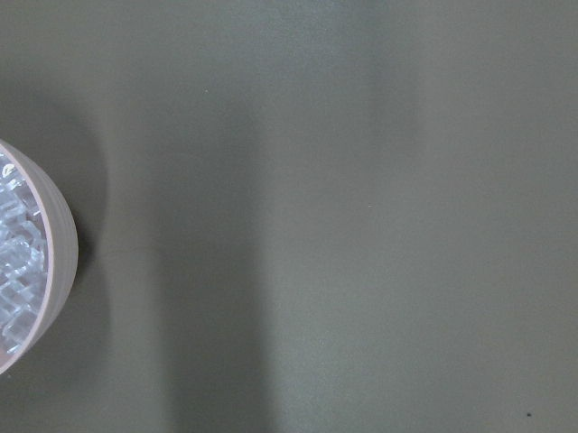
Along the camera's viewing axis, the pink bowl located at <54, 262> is 29 cm out.
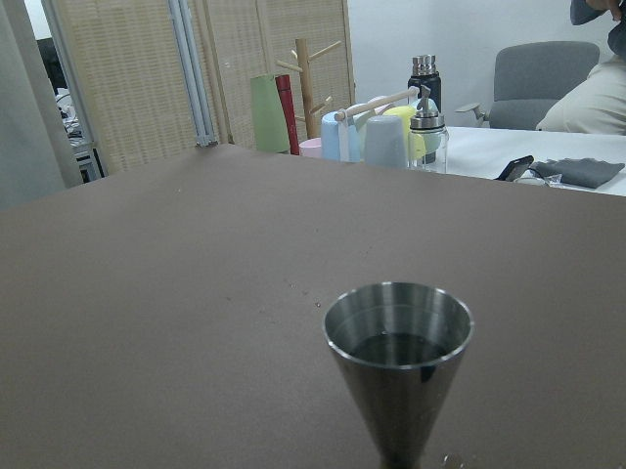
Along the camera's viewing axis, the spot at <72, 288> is 44 cm out.
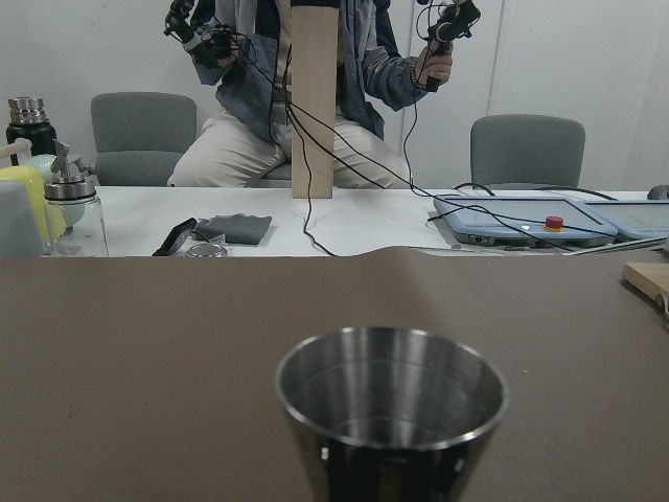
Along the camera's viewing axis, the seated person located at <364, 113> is 147 cm out.
